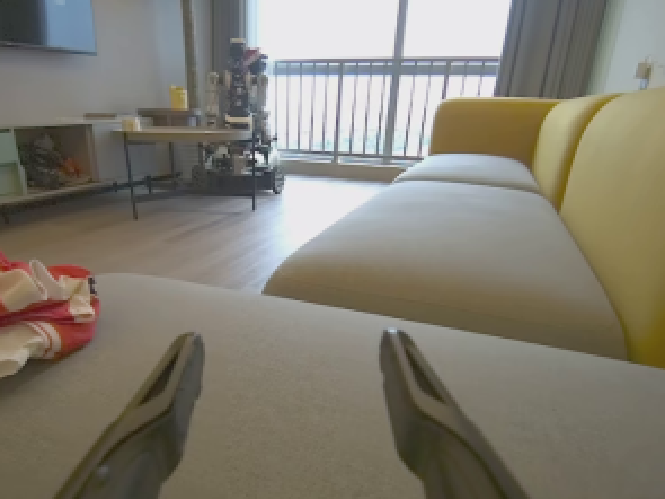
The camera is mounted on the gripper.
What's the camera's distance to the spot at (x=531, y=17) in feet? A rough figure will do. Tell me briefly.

Maybe 12 ft.

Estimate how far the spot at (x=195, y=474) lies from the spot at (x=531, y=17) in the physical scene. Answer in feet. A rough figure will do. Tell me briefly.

Roughly 13 ft in a straight line.

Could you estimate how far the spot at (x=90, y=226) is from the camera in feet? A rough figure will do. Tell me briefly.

Looks like 7 ft.

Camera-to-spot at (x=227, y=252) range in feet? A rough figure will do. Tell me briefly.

The spot at (x=227, y=252) sits about 6 ft away.

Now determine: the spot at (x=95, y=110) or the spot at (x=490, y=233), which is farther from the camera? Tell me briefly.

The spot at (x=95, y=110), it's more distant.

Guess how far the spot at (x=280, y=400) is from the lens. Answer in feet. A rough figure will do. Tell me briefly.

1 ft or so.

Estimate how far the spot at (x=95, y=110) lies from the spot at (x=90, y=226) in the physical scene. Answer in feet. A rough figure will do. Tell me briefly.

About 4 ft apart.

